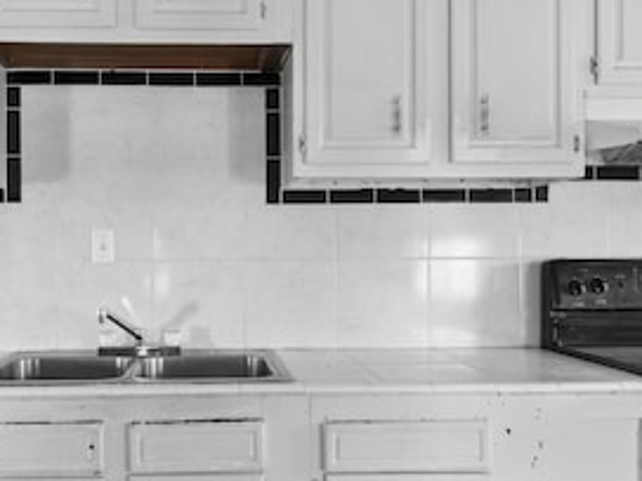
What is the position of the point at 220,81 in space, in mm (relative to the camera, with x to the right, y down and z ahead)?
(-334, -521, 2801)

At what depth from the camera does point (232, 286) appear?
2795mm

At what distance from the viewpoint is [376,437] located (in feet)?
7.06

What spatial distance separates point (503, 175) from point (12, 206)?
1537 mm

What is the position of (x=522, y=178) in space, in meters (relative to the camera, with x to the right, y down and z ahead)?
(0.59, -0.18, 2.62)

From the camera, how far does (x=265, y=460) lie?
211 cm

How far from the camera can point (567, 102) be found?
2.57 m

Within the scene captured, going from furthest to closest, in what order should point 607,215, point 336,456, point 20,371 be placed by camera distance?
point 607,215
point 20,371
point 336,456

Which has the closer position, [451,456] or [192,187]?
[451,456]

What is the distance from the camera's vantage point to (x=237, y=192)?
281 centimetres

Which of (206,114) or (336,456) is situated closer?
(336,456)

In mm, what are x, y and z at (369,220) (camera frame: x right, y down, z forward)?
(153, -65, 2869)

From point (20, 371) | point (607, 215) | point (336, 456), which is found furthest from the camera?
point (607, 215)

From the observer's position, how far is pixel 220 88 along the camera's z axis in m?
2.80

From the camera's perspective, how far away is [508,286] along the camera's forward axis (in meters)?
2.94

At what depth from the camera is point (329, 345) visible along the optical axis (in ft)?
9.28

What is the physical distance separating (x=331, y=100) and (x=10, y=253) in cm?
115

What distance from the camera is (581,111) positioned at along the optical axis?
259cm

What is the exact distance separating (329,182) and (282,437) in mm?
871

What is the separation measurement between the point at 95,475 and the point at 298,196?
1.17m

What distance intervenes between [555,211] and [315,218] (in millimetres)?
809

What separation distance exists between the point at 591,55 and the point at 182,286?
1.42m
